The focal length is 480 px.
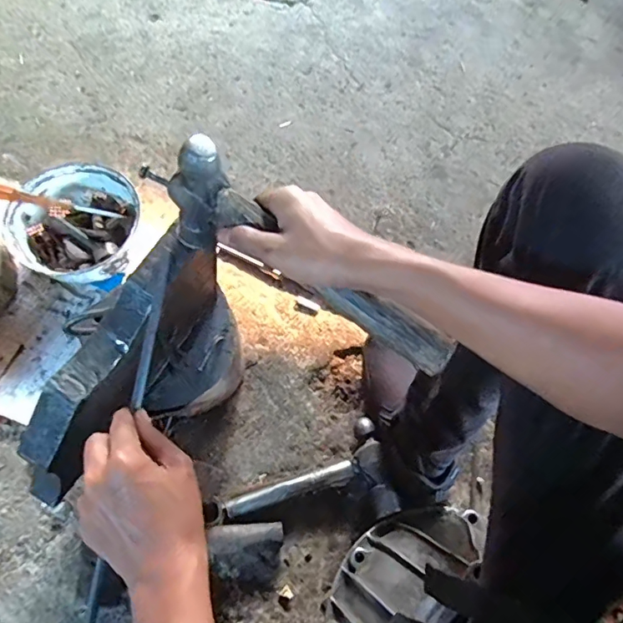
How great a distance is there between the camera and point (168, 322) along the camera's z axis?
1.878ft

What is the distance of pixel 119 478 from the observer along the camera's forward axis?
0.336 metres

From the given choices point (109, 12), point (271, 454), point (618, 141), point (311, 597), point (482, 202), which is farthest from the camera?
point (109, 12)

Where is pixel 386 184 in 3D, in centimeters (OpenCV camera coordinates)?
(15.3, -25.9, 97.3)

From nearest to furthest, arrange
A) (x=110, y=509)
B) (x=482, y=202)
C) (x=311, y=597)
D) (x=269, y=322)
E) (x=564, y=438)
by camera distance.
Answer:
(x=110, y=509) → (x=564, y=438) → (x=311, y=597) → (x=269, y=322) → (x=482, y=202)

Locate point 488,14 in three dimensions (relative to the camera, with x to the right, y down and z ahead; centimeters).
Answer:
(46.3, -77.8, 124.7)

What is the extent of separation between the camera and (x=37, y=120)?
101.5 cm

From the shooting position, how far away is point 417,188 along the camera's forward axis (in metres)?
0.975

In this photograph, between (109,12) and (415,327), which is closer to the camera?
(415,327)

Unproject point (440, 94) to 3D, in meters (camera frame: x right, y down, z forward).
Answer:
(0.302, -0.507, 1.115)

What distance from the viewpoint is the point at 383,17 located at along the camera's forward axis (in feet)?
4.017

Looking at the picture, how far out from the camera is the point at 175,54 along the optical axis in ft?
3.727

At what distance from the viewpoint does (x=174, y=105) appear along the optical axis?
41.67 inches

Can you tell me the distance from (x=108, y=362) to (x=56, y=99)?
2.892 ft

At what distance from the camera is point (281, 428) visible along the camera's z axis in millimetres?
752

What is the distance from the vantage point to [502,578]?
364mm

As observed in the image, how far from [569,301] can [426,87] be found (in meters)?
0.958

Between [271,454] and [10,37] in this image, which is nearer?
[271,454]

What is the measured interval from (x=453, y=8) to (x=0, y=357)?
4.358ft

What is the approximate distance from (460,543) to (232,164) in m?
0.801

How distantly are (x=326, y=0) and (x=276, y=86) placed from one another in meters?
0.348

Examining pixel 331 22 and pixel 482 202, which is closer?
pixel 482 202

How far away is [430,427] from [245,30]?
1.079 metres
